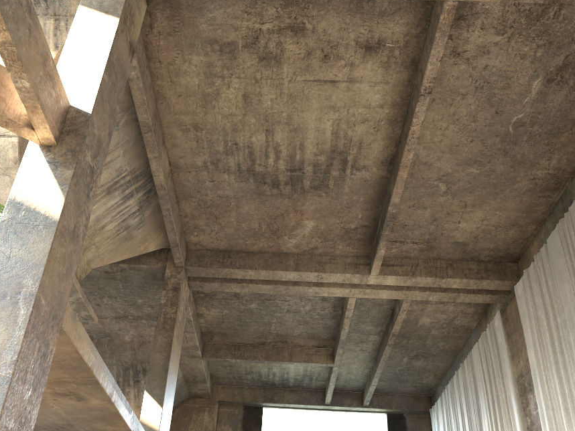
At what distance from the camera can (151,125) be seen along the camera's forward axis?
10634 mm

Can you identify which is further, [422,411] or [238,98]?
[422,411]

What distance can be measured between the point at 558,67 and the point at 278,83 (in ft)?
15.1

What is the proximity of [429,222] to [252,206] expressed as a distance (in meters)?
4.00

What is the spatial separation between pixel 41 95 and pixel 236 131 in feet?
18.0

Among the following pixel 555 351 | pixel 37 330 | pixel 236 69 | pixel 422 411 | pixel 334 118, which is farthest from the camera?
pixel 422 411

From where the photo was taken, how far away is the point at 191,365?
19.0 meters

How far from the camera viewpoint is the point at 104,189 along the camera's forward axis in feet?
37.9

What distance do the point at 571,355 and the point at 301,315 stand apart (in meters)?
7.80

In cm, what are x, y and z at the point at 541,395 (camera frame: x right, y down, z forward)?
(534, 379, 1220)

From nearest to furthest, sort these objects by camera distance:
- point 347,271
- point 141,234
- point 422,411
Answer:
point 141,234, point 347,271, point 422,411

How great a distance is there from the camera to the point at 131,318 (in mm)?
16528

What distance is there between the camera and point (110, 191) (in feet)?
38.5

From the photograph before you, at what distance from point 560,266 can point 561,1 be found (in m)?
5.48

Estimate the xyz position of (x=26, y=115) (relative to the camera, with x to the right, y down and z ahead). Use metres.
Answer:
(-2.83, -1.08, 6.46)

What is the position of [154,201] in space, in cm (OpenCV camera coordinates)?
(-294, -30, 1301)

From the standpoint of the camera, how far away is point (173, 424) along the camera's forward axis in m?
20.8

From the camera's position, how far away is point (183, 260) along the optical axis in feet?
46.3

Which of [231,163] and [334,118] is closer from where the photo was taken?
[334,118]

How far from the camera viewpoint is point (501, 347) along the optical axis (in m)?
14.7

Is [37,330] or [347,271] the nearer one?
[37,330]

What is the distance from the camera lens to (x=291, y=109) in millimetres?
10952

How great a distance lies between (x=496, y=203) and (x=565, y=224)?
148cm
